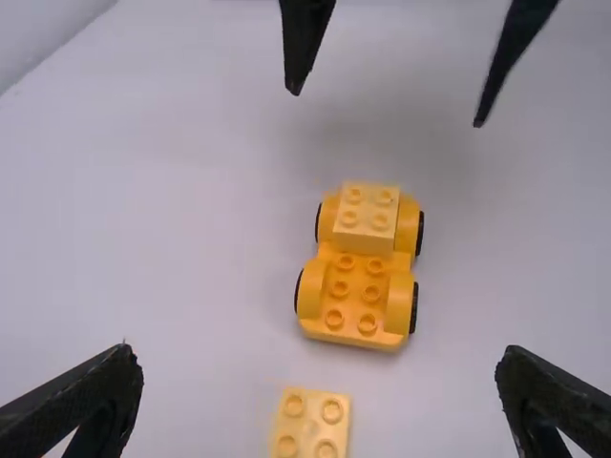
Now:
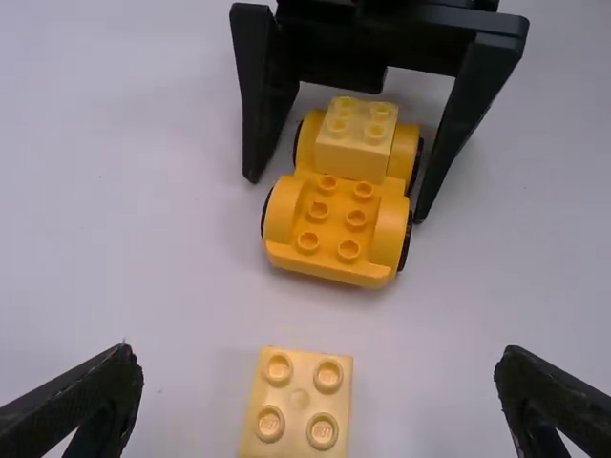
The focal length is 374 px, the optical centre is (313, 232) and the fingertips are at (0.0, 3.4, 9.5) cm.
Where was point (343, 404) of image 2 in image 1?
[342, 432]
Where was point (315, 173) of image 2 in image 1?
[335, 252]
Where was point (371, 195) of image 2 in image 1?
[382, 271]
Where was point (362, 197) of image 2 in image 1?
[375, 273]
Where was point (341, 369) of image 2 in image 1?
[341, 405]
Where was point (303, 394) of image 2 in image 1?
[312, 424]
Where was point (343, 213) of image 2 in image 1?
[360, 289]
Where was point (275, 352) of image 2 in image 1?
[292, 393]
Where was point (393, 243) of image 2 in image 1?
[403, 314]
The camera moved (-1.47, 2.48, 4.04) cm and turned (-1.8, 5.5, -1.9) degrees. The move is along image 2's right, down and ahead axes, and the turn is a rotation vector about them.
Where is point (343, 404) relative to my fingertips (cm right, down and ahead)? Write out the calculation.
Same point in image 1: (342, 432)
Lens distortion: small
Corrected for the turn = (342, 432) rotated by (1.8, -5.5, 1.9) degrees = (300, 417)
Parallax in x = 300 - 343 = -43 px
Pixels from centre = 300 - 313 = -13 px
Depth = (focal length * move right - pixels from centre * move ahead) / parallax = (374 * (-1.47) - (-13) * 4.04) / (-43) = (-549.78 - (-52.52)) / (-43) = -497.26 / (-43) = 11.6 cm
Right of the camera = (x - centre x) * depth / focal length = (343 - 313) * 11.6 / 374 = 0.9 cm
Down from the camera = (y - centre y) * depth / focal length = (404 - 232) * 11.6 / 374 = 5.3 cm
From the fingertips = (right, down, depth) - fingertips = (0.9, 5.3, 11.6) - (0.0, 3.4, 9.5) = (0.9, 1.9, 2.1) cm
Between the fingers? no
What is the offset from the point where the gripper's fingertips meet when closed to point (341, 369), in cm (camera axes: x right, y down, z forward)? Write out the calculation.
Same point in image 1: (341, 405)
Lens distortion: small
Corrected for the turn = (341, 405) rotated by (1.8, -5.5, 1.9) degrees = (299, 391)
Parallax in x = 299 - 341 = -42 px
Pixels from centre = 299 - 313 = -14 px
Depth = (focal length * move right - pixels from centre * move ahead) / parallax = (374 * (-1.47) - (-14) * 4.04) / (-42) = (-549.78 - (-56.56)) / (-42) = -493.22 / (-42) = 11.7 cm
Right of the camera = (x - centre x) * depth / focal length = (341 - 313) * 11.7 / 374 = 0.9 cm
Down from the camera = (y - centre y) * depth / focal length = (369 - 232) * 11.7 / 374 = 4.3 cm
From the fingertips = (right, down, depth) - fingertips = (0.9, 4.3, 11.7) - (0.0, 3.4, 9.5) = (0.9, 0.9, 2.2) cm
Between the fingers? no
